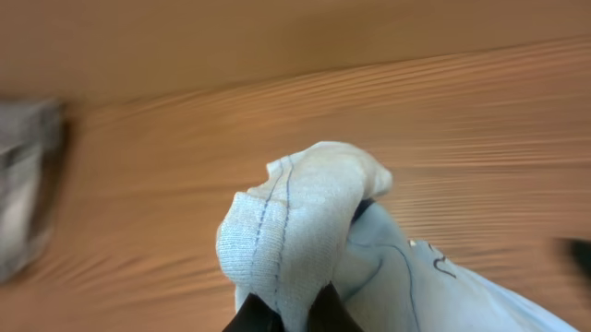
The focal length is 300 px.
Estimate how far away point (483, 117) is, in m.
0.368
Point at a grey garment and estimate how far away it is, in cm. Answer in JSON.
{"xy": [30, 118], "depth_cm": 44.9}
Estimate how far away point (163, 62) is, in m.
0.392
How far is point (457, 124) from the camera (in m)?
0.372
